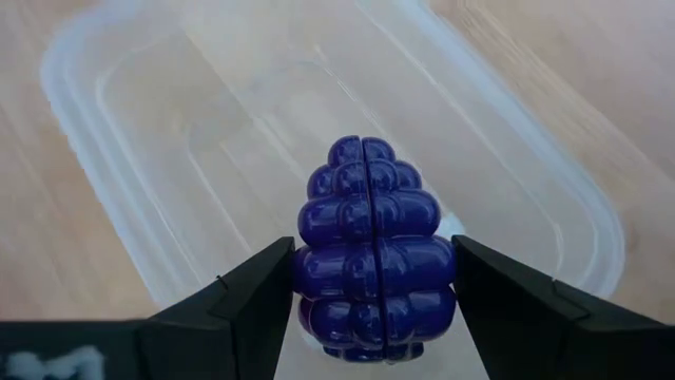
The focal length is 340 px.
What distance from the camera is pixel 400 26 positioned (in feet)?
0.605

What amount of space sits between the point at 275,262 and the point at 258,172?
82mm

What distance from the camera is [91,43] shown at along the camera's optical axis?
178 millimetres

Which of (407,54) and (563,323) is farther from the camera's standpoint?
(407,54)

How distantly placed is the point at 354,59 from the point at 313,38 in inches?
1.00

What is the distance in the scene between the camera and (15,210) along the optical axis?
152 millimetres

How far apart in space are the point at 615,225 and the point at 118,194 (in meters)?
0.228

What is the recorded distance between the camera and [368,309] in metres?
0.083

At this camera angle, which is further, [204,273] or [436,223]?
[204,273]

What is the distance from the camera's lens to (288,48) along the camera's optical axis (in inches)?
7.06

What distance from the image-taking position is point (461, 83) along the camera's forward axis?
0.175 meters

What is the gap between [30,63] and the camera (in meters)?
0.174

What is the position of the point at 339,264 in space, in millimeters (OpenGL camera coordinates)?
(0, -18, -87)

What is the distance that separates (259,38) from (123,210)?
109mm

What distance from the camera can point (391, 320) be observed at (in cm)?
8.1

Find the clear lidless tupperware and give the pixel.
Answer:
[212, 127]

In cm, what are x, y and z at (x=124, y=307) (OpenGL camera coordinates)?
(-8.9, -4.8, -14.1)
